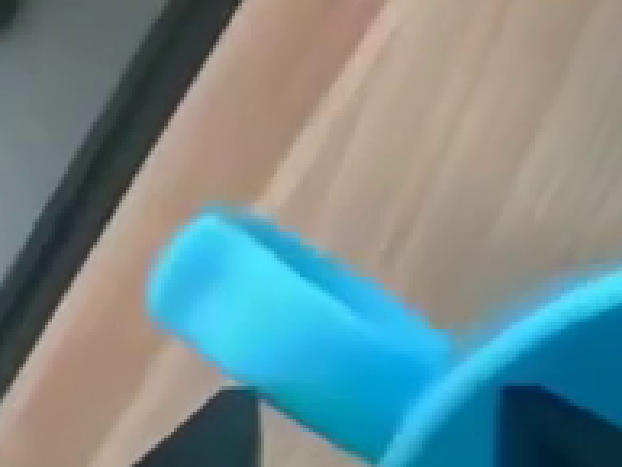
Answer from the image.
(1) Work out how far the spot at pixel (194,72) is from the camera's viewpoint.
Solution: 345 mm
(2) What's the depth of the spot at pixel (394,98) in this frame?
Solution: 187 mm
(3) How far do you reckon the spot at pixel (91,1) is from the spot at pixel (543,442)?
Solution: 1153 mm
